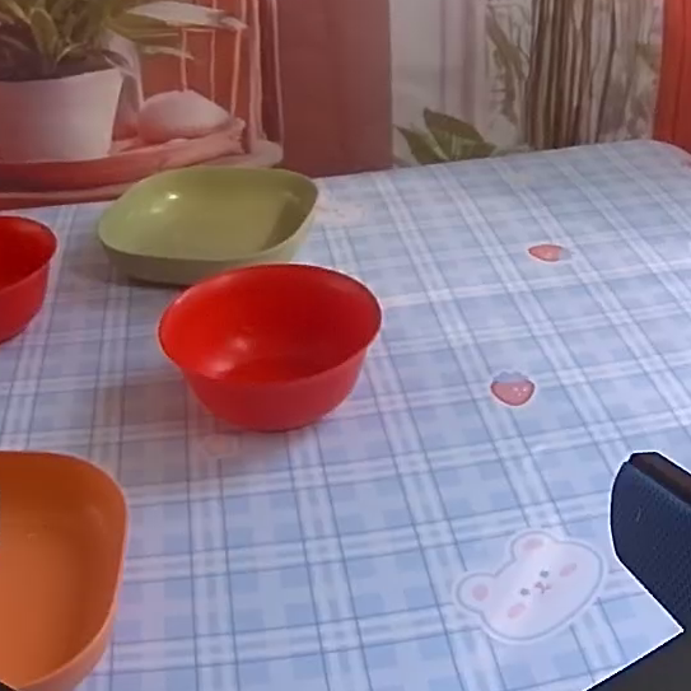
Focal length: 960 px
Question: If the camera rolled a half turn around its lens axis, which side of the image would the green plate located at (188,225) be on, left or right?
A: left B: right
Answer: B: right

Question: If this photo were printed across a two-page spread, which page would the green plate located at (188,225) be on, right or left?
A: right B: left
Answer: B: left

